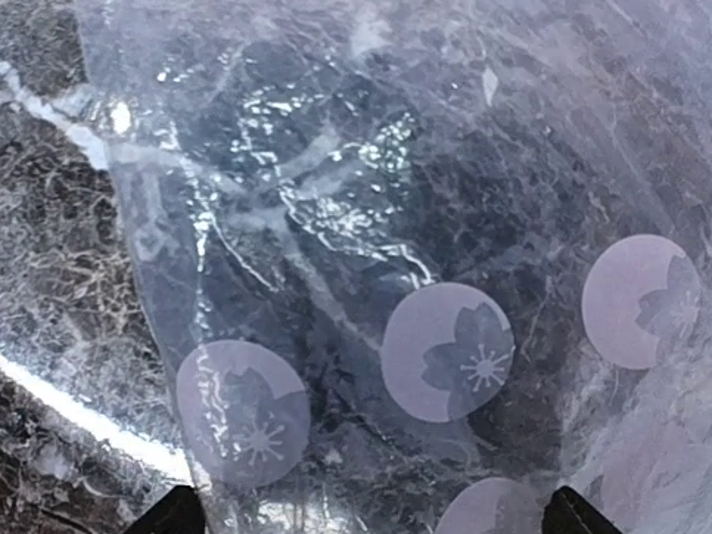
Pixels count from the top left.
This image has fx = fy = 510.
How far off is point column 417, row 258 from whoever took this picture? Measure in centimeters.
Around 11.3 centimeters.
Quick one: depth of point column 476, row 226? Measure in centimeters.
That's 11.3 centimeters.
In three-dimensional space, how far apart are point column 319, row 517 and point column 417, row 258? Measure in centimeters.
6.9 centimeters or so.
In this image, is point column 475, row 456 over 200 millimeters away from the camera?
no
